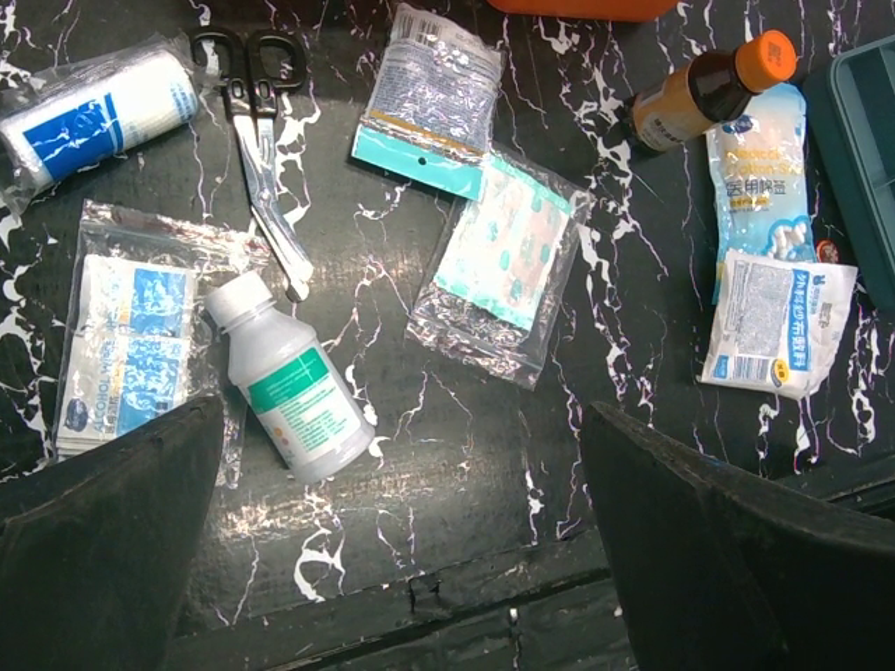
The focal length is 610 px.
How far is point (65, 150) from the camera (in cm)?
25.9
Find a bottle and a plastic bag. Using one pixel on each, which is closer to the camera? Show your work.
Bottle: at (281, 369), depth ≈ 27.1 cm
Plastic bag: at (491, 290), depth ≈ 35.9 cm
Comparison: 27.1 < 35.9
Closer: bottle
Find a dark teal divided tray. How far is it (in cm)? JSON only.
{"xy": [891, 133], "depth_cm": 50.1}
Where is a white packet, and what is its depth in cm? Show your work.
Location: (783, 306)
Edge pixels: (766, 391), (790, 261)
Span in the image = sqrt((790 - 766)^2 + (391 - 261)^2) = 132 px
True span ≈ 9.0 cm
Distance from the camera = focal length * true span / span in the image = 610 * 9.0 / 132 = 41.6 cm
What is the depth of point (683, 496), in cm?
9.5
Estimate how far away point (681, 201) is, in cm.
42.6
